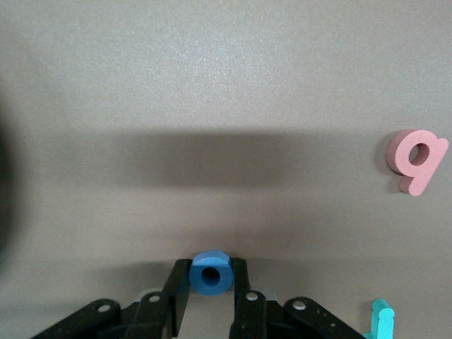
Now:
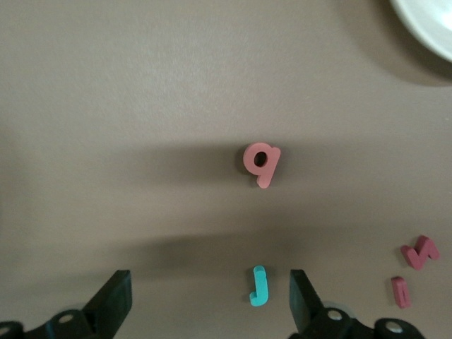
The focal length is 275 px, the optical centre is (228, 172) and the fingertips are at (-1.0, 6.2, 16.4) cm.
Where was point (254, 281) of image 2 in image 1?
[371, 319]
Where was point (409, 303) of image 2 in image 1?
out of view
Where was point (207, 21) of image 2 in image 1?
out of view
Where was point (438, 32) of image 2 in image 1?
out of view
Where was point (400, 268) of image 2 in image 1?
out of view
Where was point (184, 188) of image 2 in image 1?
[299, 188]
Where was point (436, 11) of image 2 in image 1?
out of view
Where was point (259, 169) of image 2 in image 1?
[414, 169]
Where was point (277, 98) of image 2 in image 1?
out of view
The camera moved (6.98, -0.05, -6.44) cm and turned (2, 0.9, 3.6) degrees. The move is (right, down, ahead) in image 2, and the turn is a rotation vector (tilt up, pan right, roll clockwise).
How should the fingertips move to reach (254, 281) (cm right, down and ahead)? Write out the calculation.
Same point in image 1: (371, 319)
Lens distortion: small
Without the rotation = (371, 319) rotated by (-2, -0.9, -3.6) degrees = (378, 321)
Disparity in x = 378 - 254 = 124 px
Pixels from centre = 378 - 228 = 150 px
Depth = (focal length * move right - pixels from centre * move ahead) / disparity = (275 * 6.98 - 150 * (-6.44)) / 124 = (1919.5 - (-966)) / 124 = 2885.5 / 124 = 23.3 cm
Right of the camera = (x - centre x) * depth / focal length = (254 - 228) * 23.3 / 275 = 2.2 cm
Down from the camera = (y - centre y) * depth / focal length = (281 - 172) * 23.3 / 275 = 9.2 cm
Offset = (right, down, depth) - fingertips = (2.2, 9.2, 23.3) - (-1.0, 6.2, 16.4) = (3.2, 3.0, 6.9) cm
Between the fingers? no
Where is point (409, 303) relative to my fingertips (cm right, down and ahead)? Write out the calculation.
Same point in image 1: out of view, so can't triangulate
Depth by eye ≈ 24.0 cm
Right of the camera ≈ 16.0 cm
Down from the camera ≈ 11.6 cm
Offset = (right, down, depth) - fingertips = (16.0, 11.6, 24.0) - (-1.0, 6.2, 16.4) = (17.0, 5.4, 7.6) cm
Between the fingers? no
